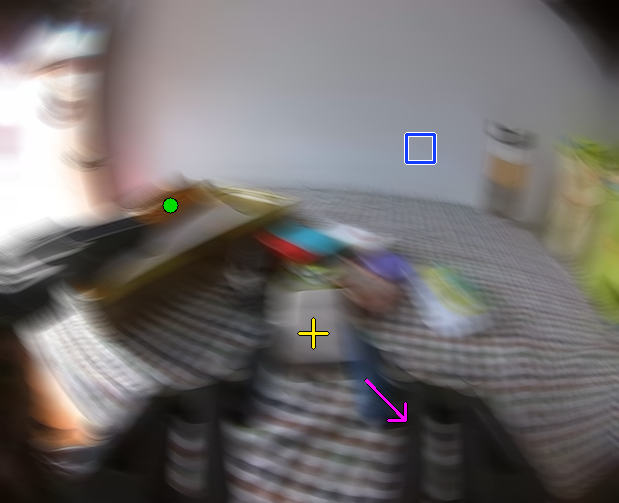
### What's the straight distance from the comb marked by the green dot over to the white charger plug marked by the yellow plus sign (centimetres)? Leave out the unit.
10.6

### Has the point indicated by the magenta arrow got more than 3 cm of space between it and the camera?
yes

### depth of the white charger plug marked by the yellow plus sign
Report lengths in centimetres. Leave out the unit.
10.5

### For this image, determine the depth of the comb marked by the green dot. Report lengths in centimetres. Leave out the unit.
11.7

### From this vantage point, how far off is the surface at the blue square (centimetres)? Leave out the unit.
42.9

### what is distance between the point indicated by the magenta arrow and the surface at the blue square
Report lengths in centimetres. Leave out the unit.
52.1

